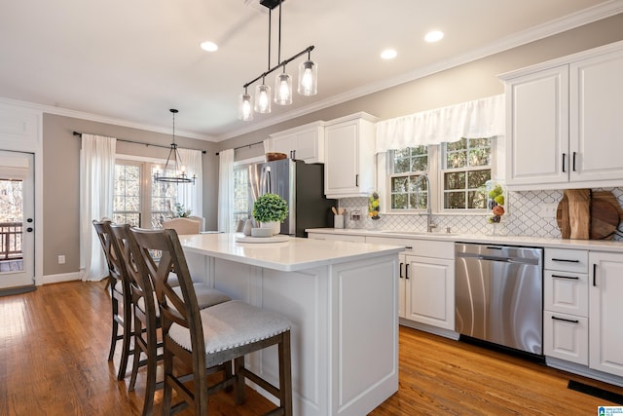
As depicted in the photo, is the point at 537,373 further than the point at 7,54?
No

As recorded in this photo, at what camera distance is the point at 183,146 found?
248 inches

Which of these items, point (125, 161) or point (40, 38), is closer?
point (40, 38)

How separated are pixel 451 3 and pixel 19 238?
6.19m

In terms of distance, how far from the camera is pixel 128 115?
17.2 feet

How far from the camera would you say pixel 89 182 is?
5105 millimetres

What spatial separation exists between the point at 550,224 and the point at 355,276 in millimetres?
2122

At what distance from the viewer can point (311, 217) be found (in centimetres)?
417

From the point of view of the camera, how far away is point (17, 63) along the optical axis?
342 centimetres

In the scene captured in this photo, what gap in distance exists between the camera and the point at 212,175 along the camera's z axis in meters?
6.74

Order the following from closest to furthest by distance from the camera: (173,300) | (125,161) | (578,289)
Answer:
(173,300)
(578,289)
(125,161)

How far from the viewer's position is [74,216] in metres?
5.11

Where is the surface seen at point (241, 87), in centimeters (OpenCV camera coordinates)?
(-90, -155, 407)

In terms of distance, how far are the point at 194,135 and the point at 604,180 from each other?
6.26 metres

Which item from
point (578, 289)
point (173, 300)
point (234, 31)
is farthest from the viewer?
point (234, 31)

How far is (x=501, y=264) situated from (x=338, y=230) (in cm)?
181

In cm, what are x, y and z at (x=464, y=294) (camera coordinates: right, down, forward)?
(130, 73, 268)

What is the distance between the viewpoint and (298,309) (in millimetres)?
1677

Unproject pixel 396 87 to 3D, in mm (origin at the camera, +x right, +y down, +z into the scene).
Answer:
(1018, -1442, 3777)

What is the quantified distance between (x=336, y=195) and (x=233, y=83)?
6.29 feet

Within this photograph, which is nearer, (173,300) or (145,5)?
(173,300)

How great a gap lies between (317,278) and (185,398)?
79 cm

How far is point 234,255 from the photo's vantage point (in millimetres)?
1523
